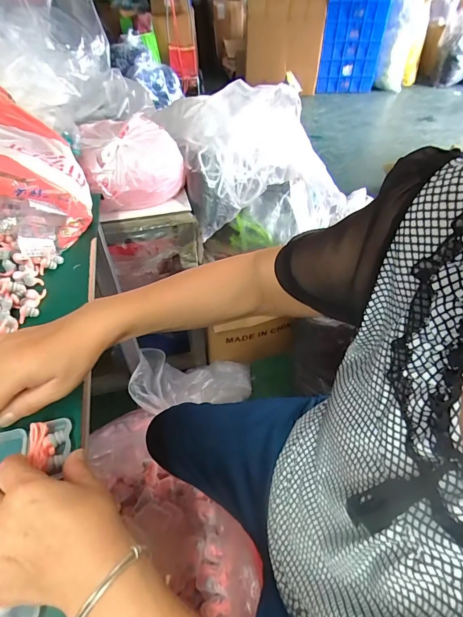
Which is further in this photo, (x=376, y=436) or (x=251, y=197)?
(x=251, y=197)

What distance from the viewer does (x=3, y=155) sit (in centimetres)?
47.3

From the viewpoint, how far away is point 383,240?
10.72 inches

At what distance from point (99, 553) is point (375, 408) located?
215 mm

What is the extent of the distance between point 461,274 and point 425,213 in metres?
0.060

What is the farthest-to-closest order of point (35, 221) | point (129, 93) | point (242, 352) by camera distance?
1. point (242, 352)
2. point (129, 93)
3. point (35, 221)

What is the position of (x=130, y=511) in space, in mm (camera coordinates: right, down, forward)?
(-202, 406, 697)

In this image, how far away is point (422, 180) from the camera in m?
0.254

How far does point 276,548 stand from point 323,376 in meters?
0.738

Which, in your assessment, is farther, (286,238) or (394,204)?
(286,238)

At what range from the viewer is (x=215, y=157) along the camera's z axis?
2.542 ft

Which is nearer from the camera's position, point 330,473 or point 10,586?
point 10,586

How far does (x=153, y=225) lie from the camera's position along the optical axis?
2.432 feet

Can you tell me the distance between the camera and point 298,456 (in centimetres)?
37.6

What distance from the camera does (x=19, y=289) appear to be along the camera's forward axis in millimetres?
445

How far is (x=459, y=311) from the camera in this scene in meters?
0.208

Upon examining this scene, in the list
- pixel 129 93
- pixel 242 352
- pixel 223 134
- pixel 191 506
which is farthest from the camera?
pixel 242 352

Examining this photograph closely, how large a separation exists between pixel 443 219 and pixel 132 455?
0.762m

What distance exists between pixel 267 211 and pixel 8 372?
720 millimetres

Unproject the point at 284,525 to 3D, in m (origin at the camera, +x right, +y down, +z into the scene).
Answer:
(0.053, 0.217, 0.349)

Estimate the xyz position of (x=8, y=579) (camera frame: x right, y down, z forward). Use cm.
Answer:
(-13.8, 16.8, 21.6)

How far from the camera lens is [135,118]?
2.331 feet

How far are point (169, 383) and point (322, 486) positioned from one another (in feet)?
2.365
